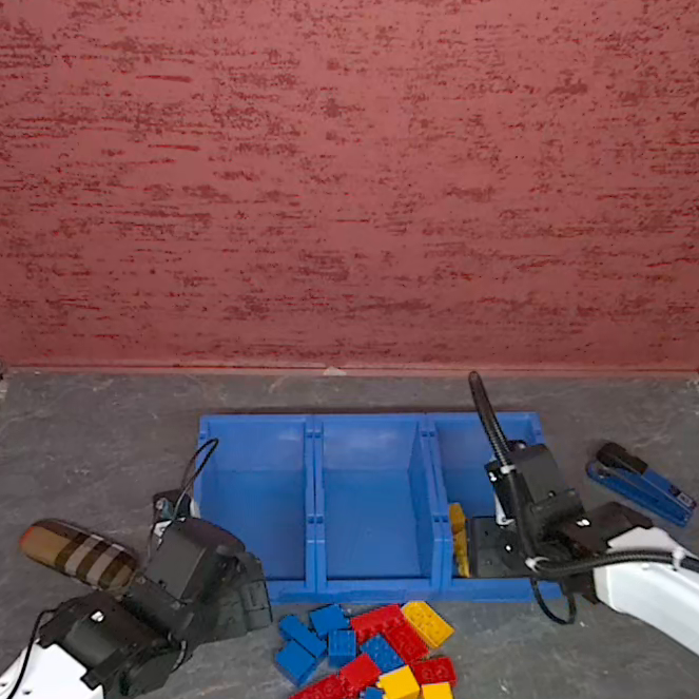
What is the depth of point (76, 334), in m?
1.223
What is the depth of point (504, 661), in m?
0.937
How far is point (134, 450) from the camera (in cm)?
115.1
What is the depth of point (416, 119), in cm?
92.9
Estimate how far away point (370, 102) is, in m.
0.912
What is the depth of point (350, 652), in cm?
90.0
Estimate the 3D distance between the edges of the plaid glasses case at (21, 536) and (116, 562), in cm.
14.0
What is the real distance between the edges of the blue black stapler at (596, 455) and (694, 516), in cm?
15.0
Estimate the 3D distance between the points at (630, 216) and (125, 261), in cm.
70.9
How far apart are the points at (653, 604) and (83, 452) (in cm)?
83.1
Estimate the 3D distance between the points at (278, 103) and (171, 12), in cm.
15.2
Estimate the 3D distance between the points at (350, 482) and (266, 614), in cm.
39.8
